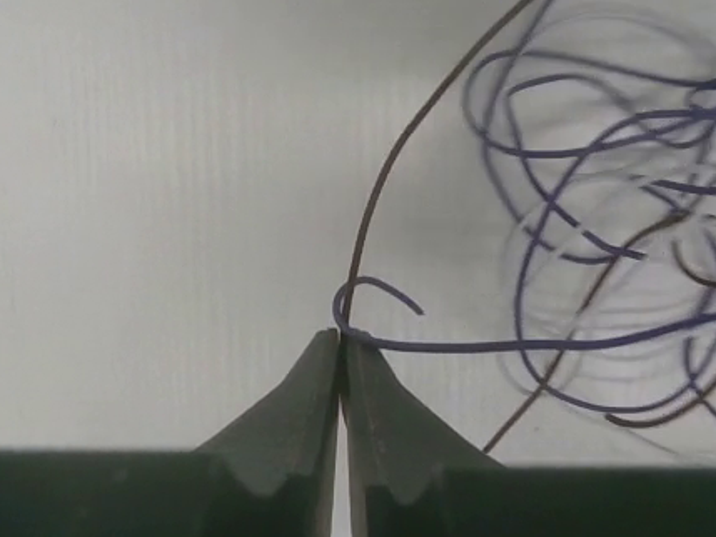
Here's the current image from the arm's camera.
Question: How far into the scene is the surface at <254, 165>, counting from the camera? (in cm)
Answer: about 23.2 cm

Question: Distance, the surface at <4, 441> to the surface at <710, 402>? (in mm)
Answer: about 277 mm

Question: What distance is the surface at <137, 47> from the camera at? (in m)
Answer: about 0.231 m

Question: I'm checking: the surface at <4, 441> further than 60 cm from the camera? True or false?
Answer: false

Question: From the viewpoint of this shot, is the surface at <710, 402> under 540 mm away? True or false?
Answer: true

